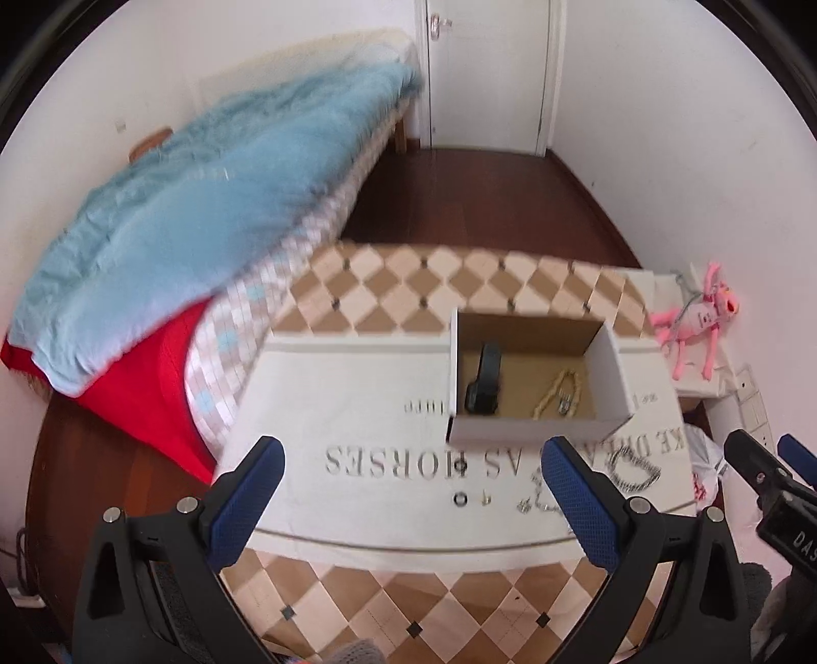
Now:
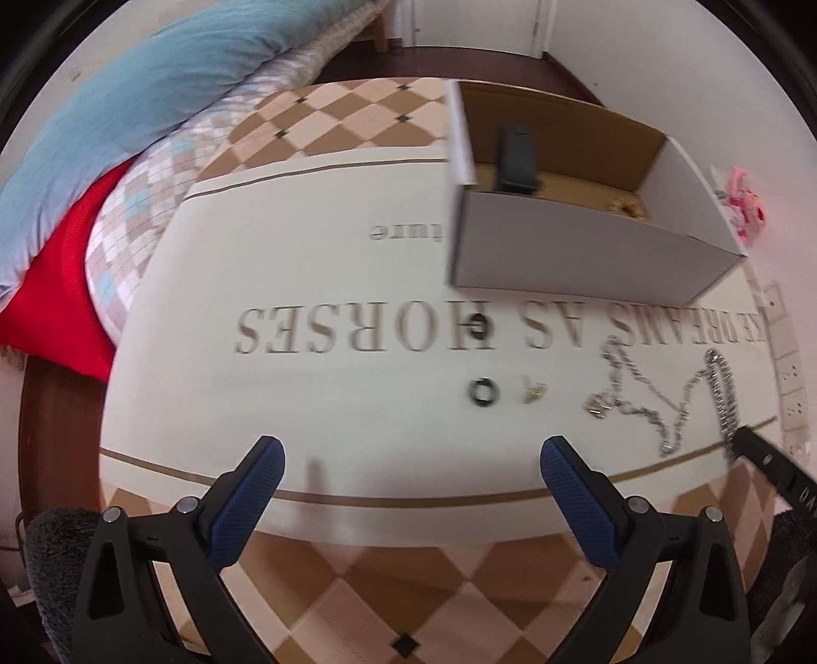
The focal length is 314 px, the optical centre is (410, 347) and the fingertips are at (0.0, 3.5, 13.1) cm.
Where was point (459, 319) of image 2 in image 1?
[450, 462]
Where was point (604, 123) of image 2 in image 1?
[556, 324]
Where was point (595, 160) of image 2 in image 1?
[550, 344]
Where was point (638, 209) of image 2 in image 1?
[578, 373]
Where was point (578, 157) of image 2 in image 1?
[538, 343]
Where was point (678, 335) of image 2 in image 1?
[592, 460]
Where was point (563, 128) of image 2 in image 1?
[527, 331]
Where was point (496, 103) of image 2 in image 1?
[482, 322]
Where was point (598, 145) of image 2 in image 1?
[552, 336]
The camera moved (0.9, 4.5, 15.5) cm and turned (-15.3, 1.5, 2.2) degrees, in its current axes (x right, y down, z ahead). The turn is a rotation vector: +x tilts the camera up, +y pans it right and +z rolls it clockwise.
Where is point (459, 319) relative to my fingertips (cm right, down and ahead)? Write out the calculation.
Same point in image 1: (450, 462)
Lens distortion: too large to triangulate
Depth by eye ≈ 16.3 cm
Right of the camera = (x - centre x) × depth / focal length = (459 - 410) × 16.3 / 314 = 2.5 cm
Down from the camera = (y - centre y) × depth / focal length = (319 - 347) × 16.3 / 314 = -1.5 cm
From the fingertips = (right, down, depth) - fingertips = (2.5, -1.5, 16.3) - (0.0, 3.5, 13.1) = (2.5, -5.0, 3.2) cm
Between the fingers? no
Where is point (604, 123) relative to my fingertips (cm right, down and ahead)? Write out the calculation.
Same point in image 1: (556, 324)
Lens distortion: too large to triangulate
Depth by eye ≈ 14.9 cm
Right of the camera ≈ 13.9 cm
Down from the camera ≈ -16.0 cm
From the fingertips = (right, down, depth) - fingertips = (13.9, -16.0, 14.9) - (0.0, 3.5, 13.1) = (13.9, -19.5, 1.8) cm
Between the fingers? no
